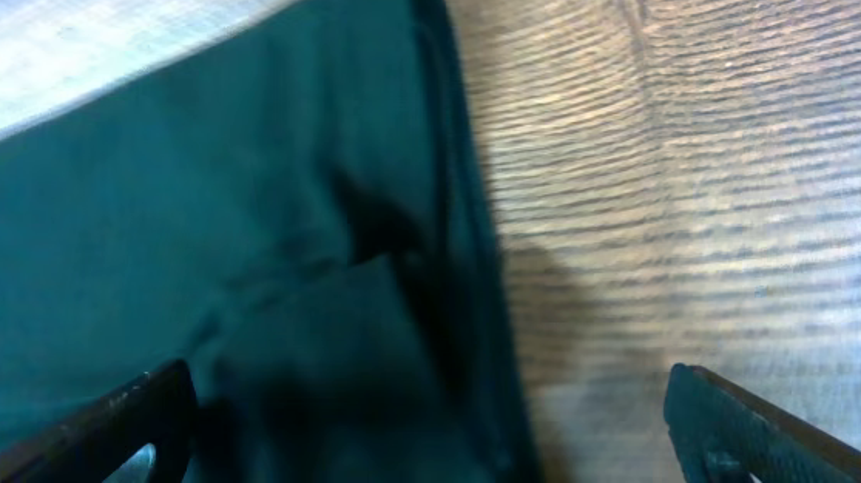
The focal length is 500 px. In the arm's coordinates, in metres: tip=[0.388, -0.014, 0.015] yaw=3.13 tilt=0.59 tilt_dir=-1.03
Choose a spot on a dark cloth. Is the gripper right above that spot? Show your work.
Dark cloth: pixel (232, 222)
Where the gripper would land: (471, 361)
Gap right in the image: about -0.068 m
Gap up in the image: about 0.032 m
Image right, in the arm's axes = (cos(yaw), sin(yaw)) = (cos(3.13), sin(3.13)) = (-1.000, 0.012)
Image up, in the arm's axes = (-sin(yaw), cos(yaw)) = (-0.012, -1.000)
Move = gap right * image right + gap up * image up = -0.068 * (-1.000, 0.012) + 0.032 * (-0.012, -1.000) = (0.068, -0.033) m
New position = tip + move = (0.388, -0.014) + (0.068, -0.033) = (0.456, -0.047) m
Distance to move = sqrt(0.068^2 + (-0.033)^2) = 0.076 m
Lined up (within 0.02 m)? 0.076 >= 0.02, so no
